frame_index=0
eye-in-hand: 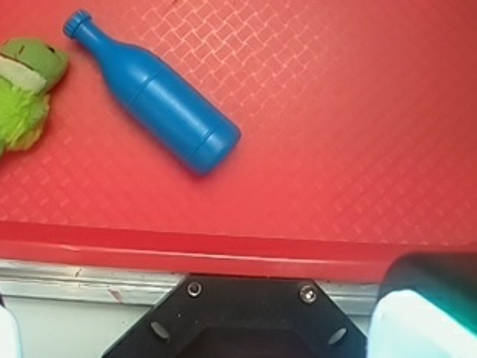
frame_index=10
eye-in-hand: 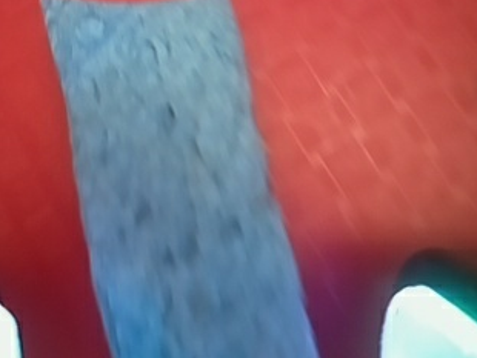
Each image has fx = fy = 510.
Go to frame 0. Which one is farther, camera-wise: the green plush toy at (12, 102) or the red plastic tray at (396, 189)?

The red plastic tray, it's more distant.

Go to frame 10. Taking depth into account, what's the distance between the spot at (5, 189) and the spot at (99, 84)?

3.0cm or so.

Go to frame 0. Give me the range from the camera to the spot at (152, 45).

About 29.3cm.

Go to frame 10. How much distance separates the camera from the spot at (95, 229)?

I'd say 10.0cm.

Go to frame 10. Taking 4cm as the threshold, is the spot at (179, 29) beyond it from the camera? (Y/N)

Y

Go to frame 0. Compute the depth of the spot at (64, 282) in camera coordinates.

It's about 29.8cm away.

